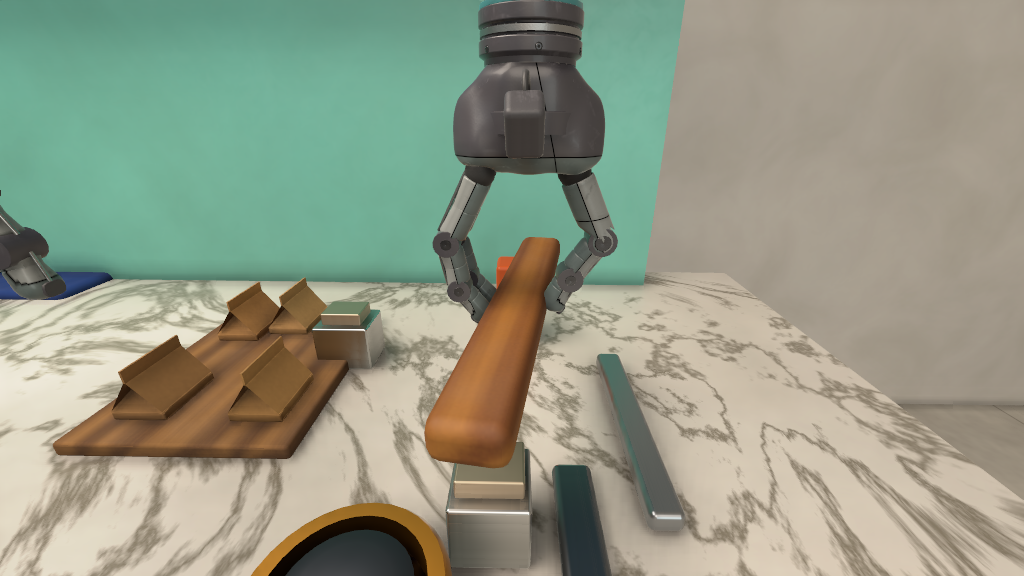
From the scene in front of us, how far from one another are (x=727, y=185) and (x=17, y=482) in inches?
70.86

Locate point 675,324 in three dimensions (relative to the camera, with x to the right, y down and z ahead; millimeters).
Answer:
(264, 59, 652)

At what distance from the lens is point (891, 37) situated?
133.0 cm

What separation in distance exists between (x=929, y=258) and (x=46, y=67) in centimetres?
263.6

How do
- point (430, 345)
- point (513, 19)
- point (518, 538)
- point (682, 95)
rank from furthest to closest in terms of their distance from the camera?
point (682, 95) → point (430, 345) → point (518, 538) → point (513, 19)

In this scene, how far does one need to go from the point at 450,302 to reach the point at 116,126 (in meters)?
0.649

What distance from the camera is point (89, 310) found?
0.683 m

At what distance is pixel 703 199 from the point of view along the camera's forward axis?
60.81 inches

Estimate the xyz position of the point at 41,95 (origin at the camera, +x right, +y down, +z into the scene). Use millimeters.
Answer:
(-791, -324, 680)

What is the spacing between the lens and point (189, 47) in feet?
2.131

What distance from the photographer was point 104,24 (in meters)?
0.638

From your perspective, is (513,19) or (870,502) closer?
(513,19)

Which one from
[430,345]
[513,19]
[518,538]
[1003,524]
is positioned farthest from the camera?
[430,345]

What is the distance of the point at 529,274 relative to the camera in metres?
0.325

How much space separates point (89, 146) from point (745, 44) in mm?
1738

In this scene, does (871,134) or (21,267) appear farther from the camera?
(871,134)

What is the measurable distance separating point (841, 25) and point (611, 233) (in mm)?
1672

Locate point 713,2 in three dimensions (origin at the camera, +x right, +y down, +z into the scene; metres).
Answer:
(0.647, -0.917, 1.298)

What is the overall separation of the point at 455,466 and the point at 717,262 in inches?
63.55

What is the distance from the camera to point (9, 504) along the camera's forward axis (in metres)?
0.345

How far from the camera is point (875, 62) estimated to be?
1358mm

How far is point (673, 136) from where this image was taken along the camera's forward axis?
1458 millimetres
